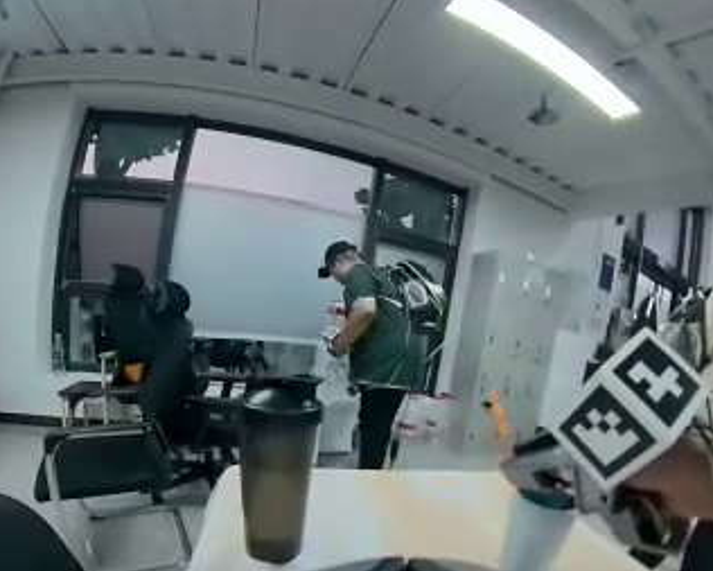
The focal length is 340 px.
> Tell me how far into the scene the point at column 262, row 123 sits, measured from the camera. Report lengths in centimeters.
Roughly 298.1 cm.
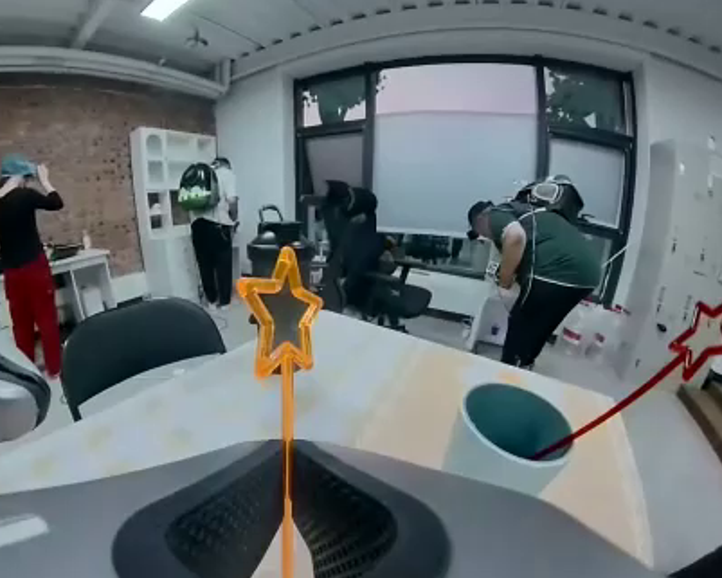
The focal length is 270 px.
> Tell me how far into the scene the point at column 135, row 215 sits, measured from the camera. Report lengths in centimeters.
Roughly 225.0 cm.
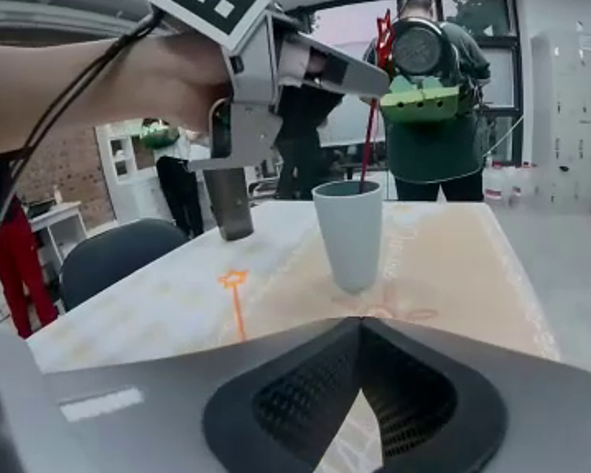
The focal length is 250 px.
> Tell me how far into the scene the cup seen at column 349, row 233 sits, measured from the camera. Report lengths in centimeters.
Roughly 26.6 cm.
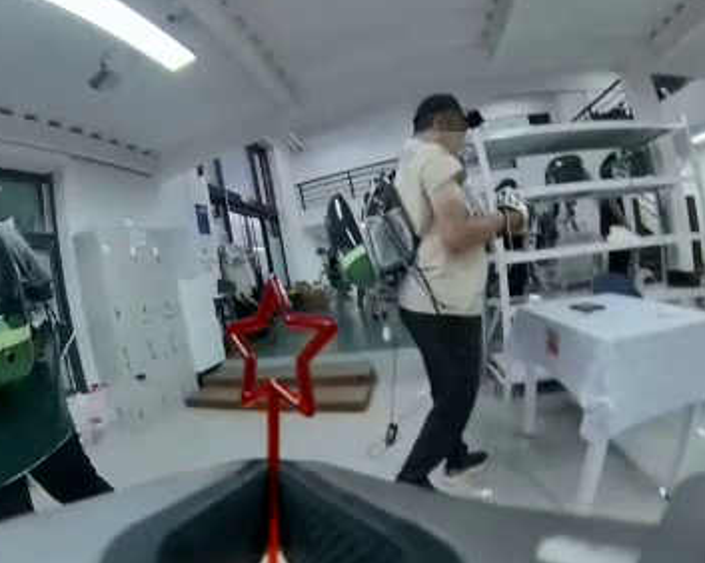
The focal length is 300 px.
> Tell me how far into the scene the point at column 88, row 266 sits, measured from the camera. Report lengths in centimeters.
Roughly 192.6 cm.
